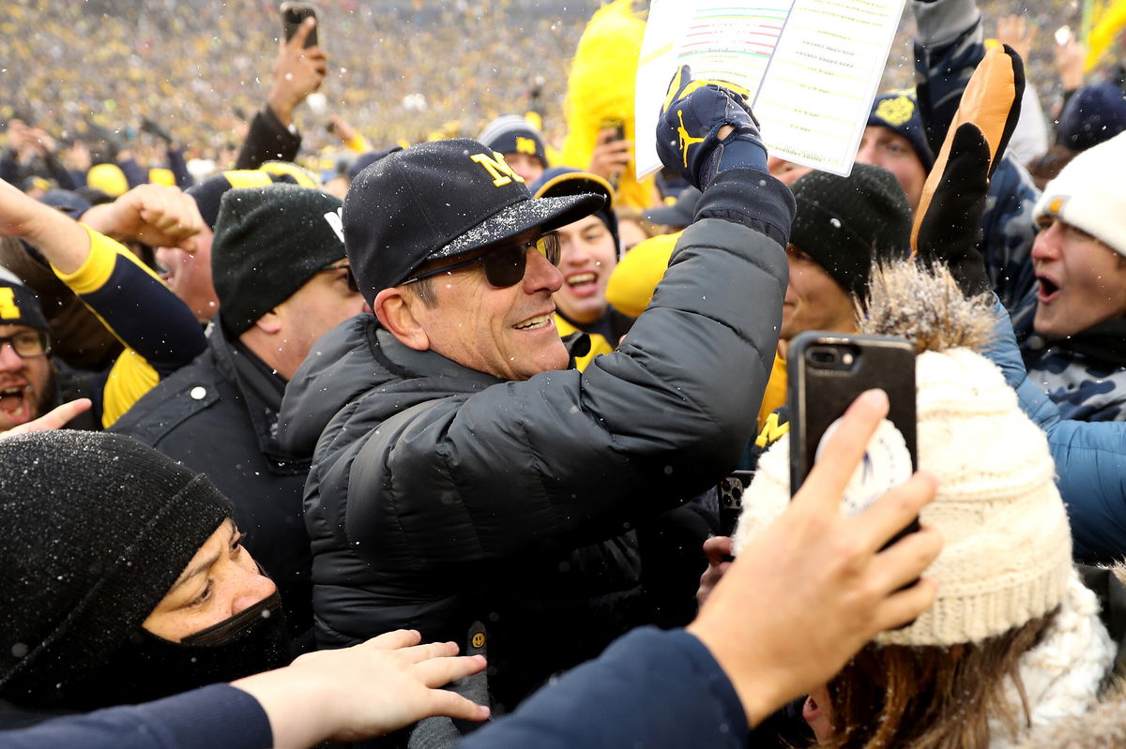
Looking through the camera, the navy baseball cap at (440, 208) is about 45 inches away.
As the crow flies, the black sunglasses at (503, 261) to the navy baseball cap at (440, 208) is 3 inches.
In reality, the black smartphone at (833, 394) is 3 inches wide.
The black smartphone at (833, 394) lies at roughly 29 inches from the camera.
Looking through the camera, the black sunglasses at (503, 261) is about 46 inches away.
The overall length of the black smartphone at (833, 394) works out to 5 inches.
